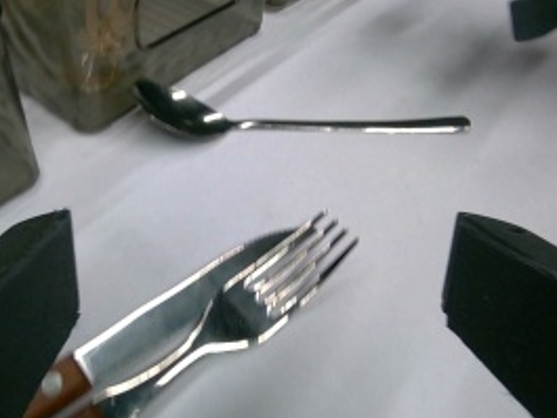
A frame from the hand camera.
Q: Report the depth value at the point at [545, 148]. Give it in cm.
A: Around 27.4cm.
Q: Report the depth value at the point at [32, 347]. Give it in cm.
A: Around 7.3cm.
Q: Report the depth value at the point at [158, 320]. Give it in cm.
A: Around 15.8cm.
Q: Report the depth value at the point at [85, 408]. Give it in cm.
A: Around 13.2cm.
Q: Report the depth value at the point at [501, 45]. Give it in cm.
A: Around 34.6cm.
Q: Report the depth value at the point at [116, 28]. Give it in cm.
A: Around 18.4cm.
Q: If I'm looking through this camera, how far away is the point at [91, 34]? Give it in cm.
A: It's about 17.4cm away.
